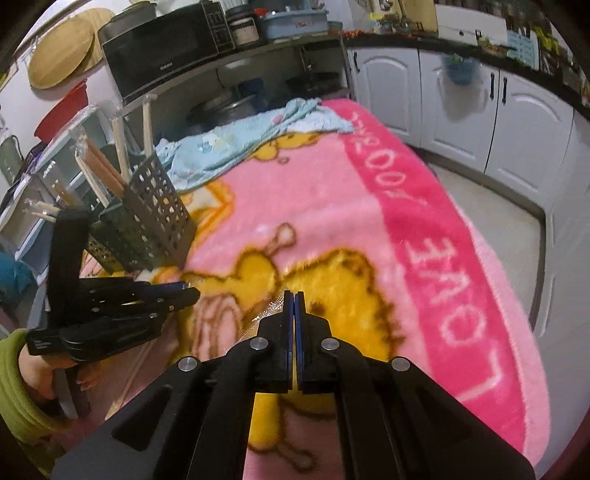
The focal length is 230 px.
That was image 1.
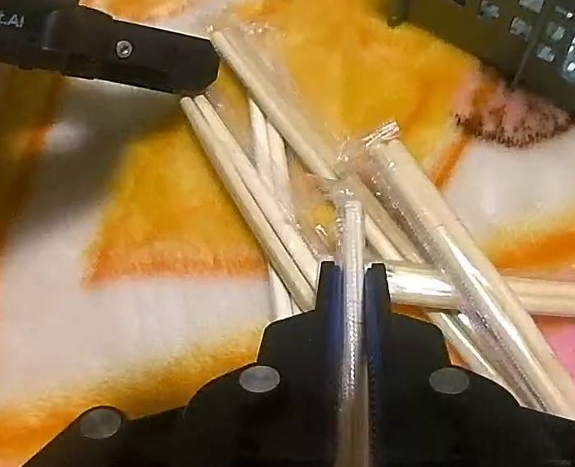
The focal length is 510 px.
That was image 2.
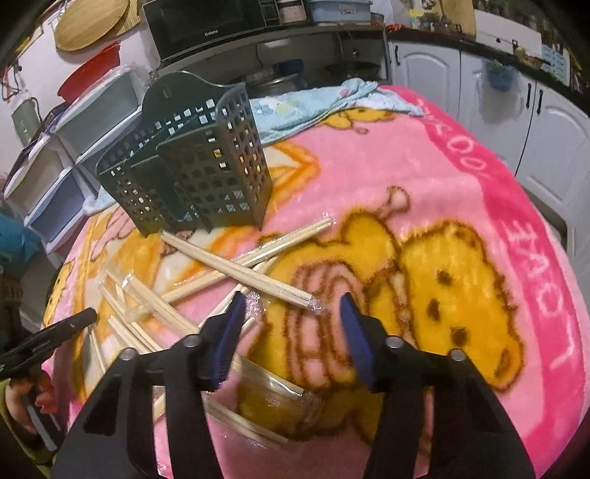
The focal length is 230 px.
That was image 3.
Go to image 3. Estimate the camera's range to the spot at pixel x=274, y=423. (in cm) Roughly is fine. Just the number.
11

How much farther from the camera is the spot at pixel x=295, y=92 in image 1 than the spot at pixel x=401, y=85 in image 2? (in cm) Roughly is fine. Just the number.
91

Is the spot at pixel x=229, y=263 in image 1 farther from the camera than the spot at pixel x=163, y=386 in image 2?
yep

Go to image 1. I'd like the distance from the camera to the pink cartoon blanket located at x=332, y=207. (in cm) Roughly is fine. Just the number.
24

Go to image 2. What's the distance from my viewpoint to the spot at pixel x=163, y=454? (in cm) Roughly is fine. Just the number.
8

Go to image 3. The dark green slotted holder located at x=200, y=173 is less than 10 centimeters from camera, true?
nope

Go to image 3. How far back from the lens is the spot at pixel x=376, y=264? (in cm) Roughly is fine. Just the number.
16

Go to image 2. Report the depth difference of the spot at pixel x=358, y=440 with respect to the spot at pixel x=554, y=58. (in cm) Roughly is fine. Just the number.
-4

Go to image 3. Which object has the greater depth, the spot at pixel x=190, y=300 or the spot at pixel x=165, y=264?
spot at pixel x=165, y=264

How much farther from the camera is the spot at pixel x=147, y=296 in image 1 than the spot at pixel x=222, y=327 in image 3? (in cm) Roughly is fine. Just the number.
9

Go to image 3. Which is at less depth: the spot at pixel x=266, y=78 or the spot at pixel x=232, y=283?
spot at pixel x=232, y=283

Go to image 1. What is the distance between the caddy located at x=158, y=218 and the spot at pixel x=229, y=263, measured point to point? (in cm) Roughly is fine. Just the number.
9

